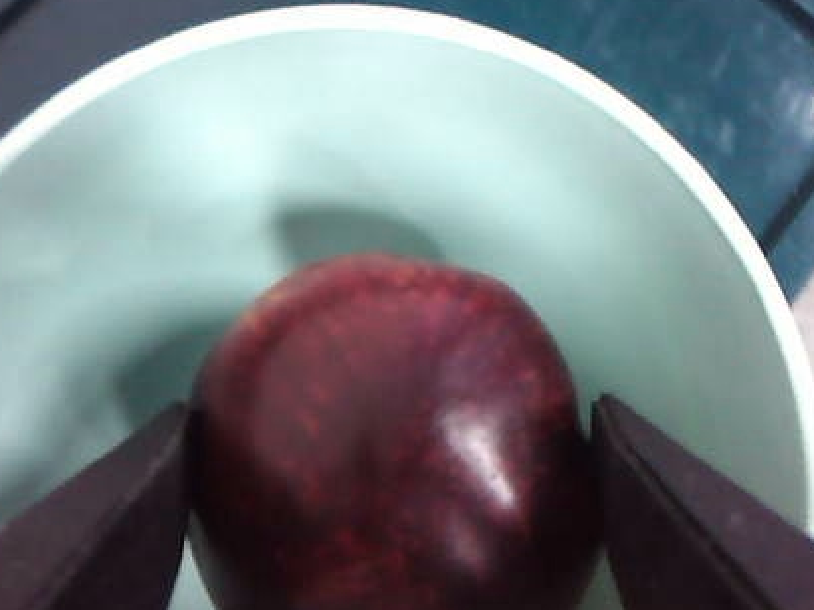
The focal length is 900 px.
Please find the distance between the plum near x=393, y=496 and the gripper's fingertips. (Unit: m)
It's 0.022m.
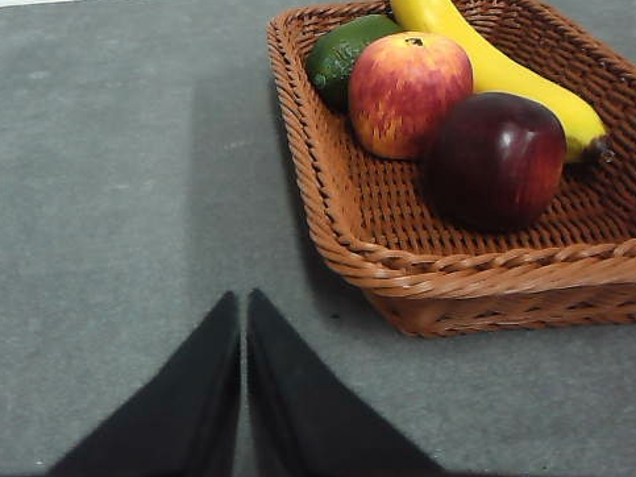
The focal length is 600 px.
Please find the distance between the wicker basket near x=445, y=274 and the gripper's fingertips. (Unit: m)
It's 0.109m.
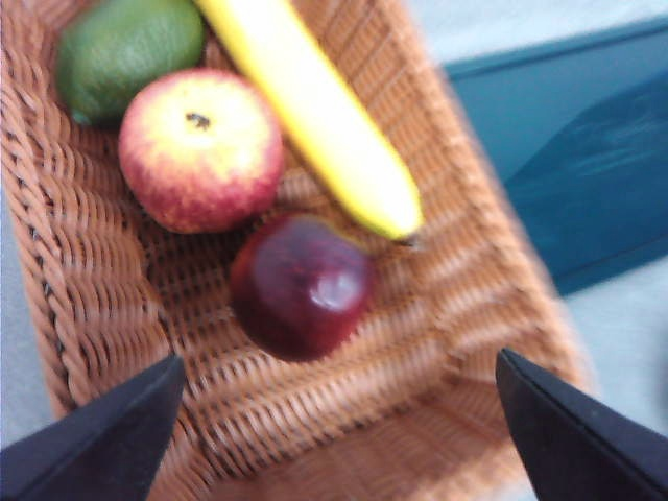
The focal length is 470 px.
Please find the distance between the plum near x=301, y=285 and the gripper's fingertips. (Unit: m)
It's 0.065m.
